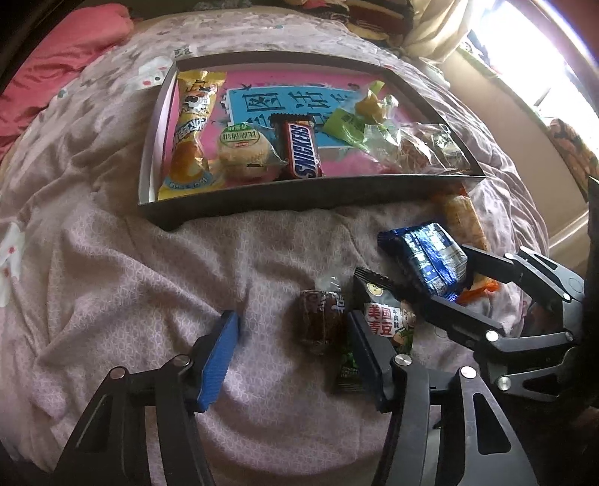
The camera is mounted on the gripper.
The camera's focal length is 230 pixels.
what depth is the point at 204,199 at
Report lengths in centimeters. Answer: Approx. 10.9 cm
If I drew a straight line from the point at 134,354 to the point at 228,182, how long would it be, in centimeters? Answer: Approx. 11.2 cm
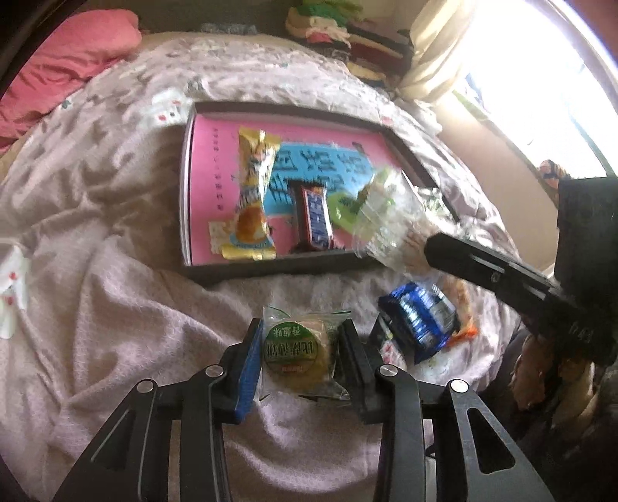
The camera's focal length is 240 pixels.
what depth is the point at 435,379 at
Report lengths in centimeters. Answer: Approx. 17.0 cm
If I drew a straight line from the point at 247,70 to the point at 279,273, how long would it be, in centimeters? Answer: Approx. 54.2 cm
